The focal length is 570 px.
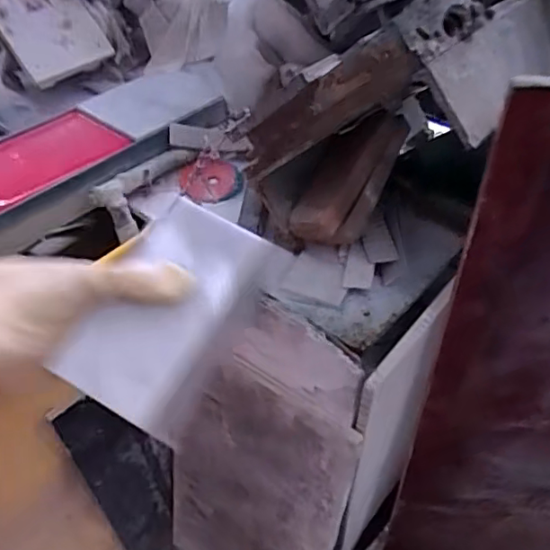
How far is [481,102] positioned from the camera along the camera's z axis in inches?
19.86

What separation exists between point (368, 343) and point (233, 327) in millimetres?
160

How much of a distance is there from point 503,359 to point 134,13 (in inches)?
28.01

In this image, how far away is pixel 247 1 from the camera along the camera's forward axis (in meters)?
0.76

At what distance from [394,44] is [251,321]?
1.100ft

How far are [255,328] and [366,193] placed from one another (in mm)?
206

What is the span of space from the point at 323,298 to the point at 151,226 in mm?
254

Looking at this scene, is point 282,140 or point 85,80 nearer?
point 282,140

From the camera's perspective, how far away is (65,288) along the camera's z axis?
37.9 centimetres

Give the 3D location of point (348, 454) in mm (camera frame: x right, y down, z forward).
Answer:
(87, 213, 677)

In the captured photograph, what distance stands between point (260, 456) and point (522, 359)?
355 mm

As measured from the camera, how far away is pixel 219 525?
2.990 ft

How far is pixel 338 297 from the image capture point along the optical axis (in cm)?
66.0

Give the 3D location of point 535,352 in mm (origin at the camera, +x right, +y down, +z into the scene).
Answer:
(294, 88, 646)

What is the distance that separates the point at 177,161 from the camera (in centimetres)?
76.1

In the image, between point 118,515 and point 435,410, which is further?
point 118,515

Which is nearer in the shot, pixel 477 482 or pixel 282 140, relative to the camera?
pixel 282 140

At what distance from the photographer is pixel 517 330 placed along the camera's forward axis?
0.63 m

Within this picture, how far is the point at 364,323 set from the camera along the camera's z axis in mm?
645

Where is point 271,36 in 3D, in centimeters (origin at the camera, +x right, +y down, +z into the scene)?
(-0.4, -31.0, 74.2)

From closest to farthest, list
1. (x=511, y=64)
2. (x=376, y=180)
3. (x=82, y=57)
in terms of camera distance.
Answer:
(x=511, y=64)
(x=376, y=180)
(x=82, y=57)

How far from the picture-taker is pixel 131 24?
887mm

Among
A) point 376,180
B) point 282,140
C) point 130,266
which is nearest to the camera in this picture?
point 130,266
